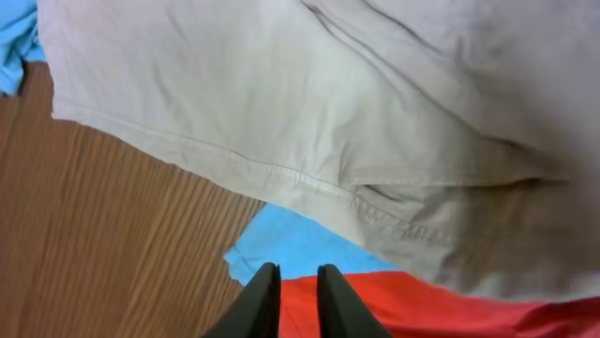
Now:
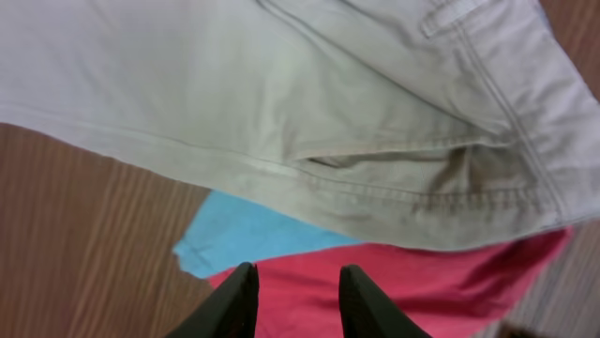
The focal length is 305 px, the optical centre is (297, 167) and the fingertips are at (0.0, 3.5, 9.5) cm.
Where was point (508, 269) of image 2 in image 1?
[574, 318]
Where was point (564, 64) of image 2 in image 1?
out of view
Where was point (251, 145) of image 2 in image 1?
[309, 165]
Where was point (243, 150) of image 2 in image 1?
[300, 169]
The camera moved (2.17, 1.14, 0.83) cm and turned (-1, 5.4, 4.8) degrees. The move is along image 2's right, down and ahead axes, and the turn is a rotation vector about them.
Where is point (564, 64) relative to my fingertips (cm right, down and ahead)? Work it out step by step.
Same point in image 1: out of view, so can't triangulate
Estimated depth ~ 19.1 cm
Right of the camera ~ 17.0 cm
Down from the camera ~ -6.5 cm
Offset = (right, down, depth) - fingertips = (17.0, -6.5, 19.1) - (0.0, 3.5, 9.5) = (17.0, -10.0, 9.6) cm
Is that point where the fingertips would close? no
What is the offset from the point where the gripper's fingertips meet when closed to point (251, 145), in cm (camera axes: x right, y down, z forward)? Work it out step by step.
Same point in image 1: (309, 165)
Lens distortion: small
Without the rotation = (309, 165) rotated by (1, -5.4, -4.8) degrees = (280, 160)
Parallax in x = 280 - 251 = 29 px
Pixels from centre = 280 - 297 = -17 px
Depth = (focal length * move right - pixels from centre * move ahead) / parallax = (305 * 2.17 - (-17) * 0.83) / 29 = (661.85 - (-14.11)) / 29 = 675.96 / 29 = 23.3 cm
Right of the camera = (x - centre x) * depth / focal length = (251 - 297) * 23.3 / 305 = -3.5 cm
Down from the camera = (y - centre y) * depth / focal length = (145 - 167) * 23.3 / 305 = -1.7 cm
Offset = (right, down, depth) - fingertips = (-3.5, -1.7, 23.3) - (0.0, 3.5, 9.5) = (-3.5, -5.2, 13.8) cm
Is that point where the fingertips would close? no
